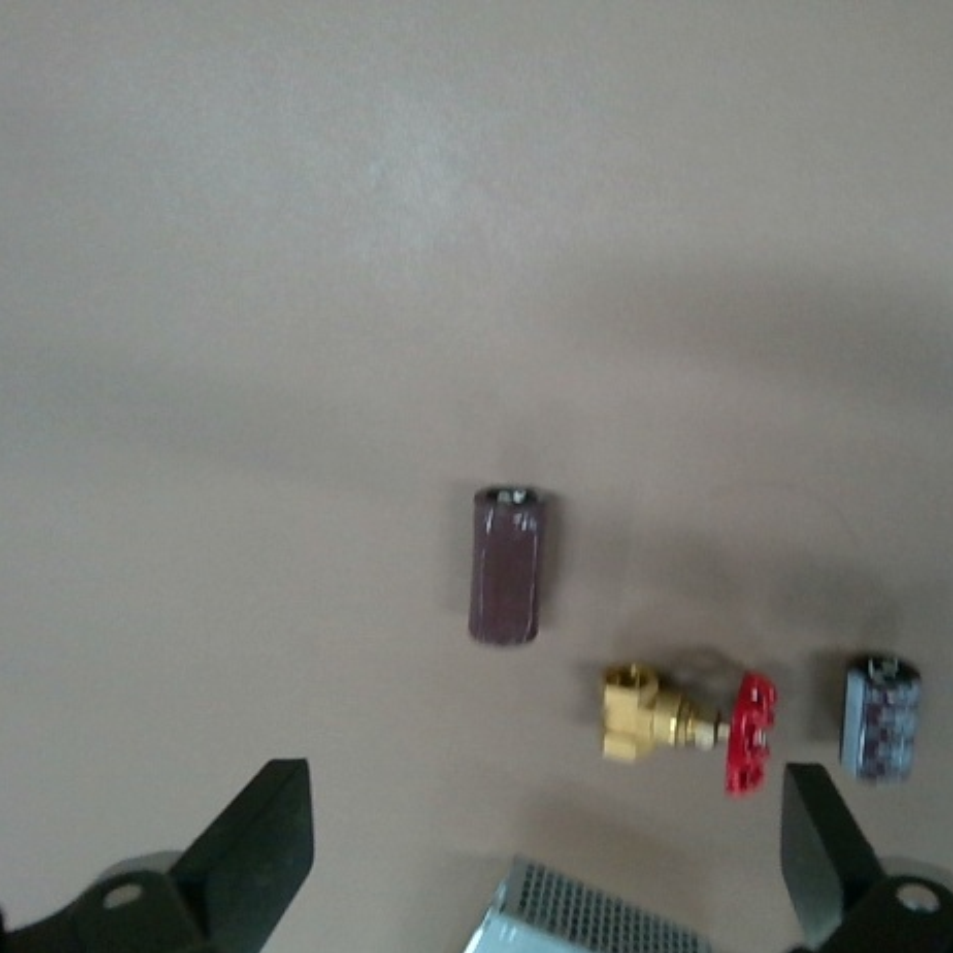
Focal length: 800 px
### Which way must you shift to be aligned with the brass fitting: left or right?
right

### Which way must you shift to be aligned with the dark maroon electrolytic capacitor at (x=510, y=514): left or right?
left

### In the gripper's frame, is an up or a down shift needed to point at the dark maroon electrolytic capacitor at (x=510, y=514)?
up

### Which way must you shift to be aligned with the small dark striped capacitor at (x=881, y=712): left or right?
right

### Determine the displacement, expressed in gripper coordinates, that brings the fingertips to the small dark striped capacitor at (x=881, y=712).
right: 5.0 inches / down: 1.4 inches / forward: 6.2 inches

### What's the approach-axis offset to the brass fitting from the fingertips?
6.7 inches

